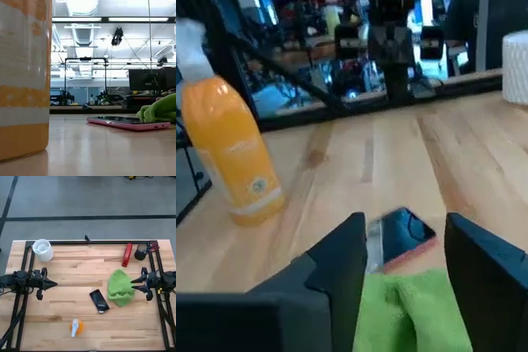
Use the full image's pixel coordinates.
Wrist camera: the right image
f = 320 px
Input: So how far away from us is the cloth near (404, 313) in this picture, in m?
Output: Roughly 0.260 metres.
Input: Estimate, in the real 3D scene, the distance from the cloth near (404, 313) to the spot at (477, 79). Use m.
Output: Roughly 0.609 metres.
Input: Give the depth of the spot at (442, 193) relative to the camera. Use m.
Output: Roughly 0.401 metres.
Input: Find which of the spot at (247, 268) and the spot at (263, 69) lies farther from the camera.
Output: The spot at (263, 69).
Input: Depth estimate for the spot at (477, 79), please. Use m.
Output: Roughly 0.704 metres.
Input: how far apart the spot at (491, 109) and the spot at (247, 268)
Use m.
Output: Roughly 0.496 metres.
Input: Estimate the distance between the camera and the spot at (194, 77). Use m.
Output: Roughly 0.374 metres.
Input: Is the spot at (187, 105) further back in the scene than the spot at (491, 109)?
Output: No.
